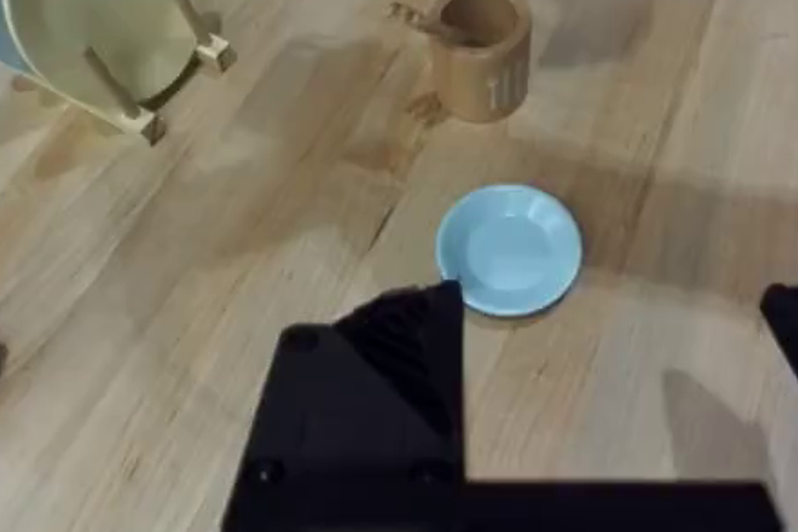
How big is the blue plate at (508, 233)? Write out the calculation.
Actual size ≈ 7.8 cm
Edges: (436, 250), (581, 250)
Size in pixels = 581 - 436 = 145 px
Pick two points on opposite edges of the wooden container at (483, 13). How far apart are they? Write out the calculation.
Actual size ≈ 5.5 cm
Edges: (432, 55), (528, 55)
Size in pixels = 528 - 432 = 96 px
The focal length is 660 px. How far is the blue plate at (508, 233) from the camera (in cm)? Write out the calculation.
Depth = focal length × actual size / size in pixels = 660 × 7.8 / 145 = 35.5 cm
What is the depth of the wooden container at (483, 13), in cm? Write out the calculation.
Depth = focal length × actual size / size in pixels = 660 × 5.5 / 96 = 37.8 cm
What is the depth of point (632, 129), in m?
0.40
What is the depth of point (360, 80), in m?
0.43
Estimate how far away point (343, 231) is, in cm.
37.7
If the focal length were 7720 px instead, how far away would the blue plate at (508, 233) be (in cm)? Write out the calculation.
Depth = focal length × actual size / size in pixels = 7720 × 7.8 / 145 = 415.3 cm
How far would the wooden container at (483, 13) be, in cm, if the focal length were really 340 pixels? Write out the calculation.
Depth = focal length × actual size / size in pixels = 340 × 5.5 / 96 = 19.5 cm
